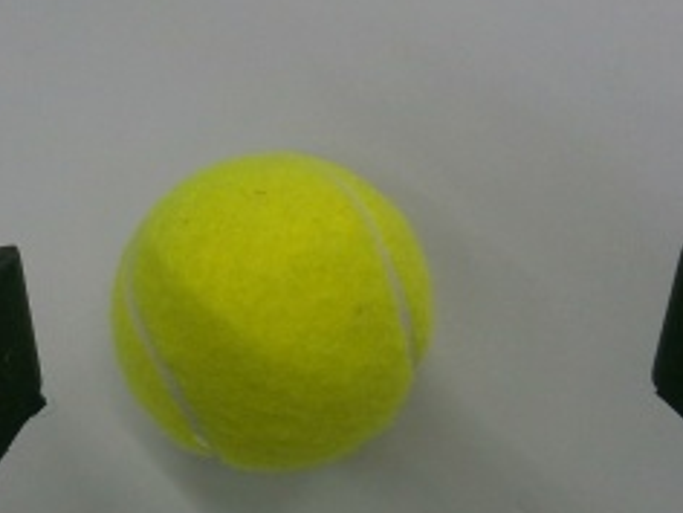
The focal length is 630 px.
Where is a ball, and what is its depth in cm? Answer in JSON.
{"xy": [276, 311], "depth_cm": 10.6}
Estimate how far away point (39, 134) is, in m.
0.207
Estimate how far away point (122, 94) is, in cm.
21.2
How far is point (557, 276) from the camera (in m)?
0.171
